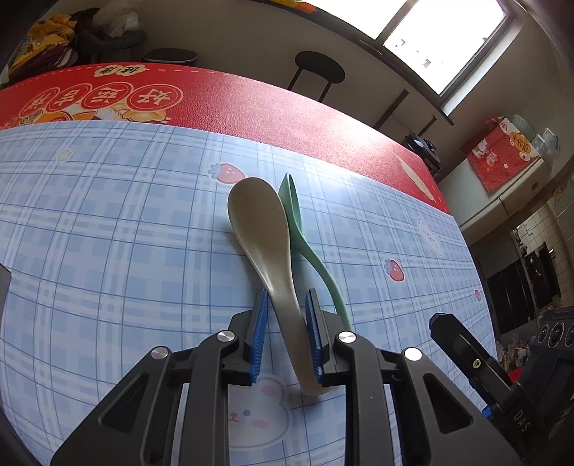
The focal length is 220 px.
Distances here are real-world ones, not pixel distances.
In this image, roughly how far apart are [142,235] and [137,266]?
21 millimetres

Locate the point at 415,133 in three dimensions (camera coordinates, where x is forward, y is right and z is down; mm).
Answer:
(1186, 889, -717)

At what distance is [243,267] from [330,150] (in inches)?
8.18

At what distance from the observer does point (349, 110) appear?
107.2 centimetres

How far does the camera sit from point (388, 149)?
39.1 centimetres

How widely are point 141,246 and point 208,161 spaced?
3.68 inches

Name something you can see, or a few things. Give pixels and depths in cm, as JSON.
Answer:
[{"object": "blue checked cloth", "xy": [108, 251], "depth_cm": 10.2}, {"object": "green spoon", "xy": [292, 212], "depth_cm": 14.4}, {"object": "red cover", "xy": [251, 100], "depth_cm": 26.1}, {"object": "beige spoon", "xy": [258, 222], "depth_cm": 14.1}, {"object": "black stool", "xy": [319, 72], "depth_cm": 79.0}]

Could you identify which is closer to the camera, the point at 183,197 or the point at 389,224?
the point at 183,197

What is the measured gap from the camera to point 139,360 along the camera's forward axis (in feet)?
0.274

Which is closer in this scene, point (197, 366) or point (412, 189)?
point (197, 366)

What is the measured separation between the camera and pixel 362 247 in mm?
197

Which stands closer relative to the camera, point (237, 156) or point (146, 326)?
point (146, 326)

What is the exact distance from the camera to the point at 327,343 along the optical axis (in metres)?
0.077

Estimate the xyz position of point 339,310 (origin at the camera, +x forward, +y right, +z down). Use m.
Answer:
(0.130, 0.034, 0.045)

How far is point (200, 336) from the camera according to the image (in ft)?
0.346

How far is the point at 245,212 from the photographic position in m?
0.143

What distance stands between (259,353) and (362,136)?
1.290ft

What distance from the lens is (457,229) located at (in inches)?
14.58
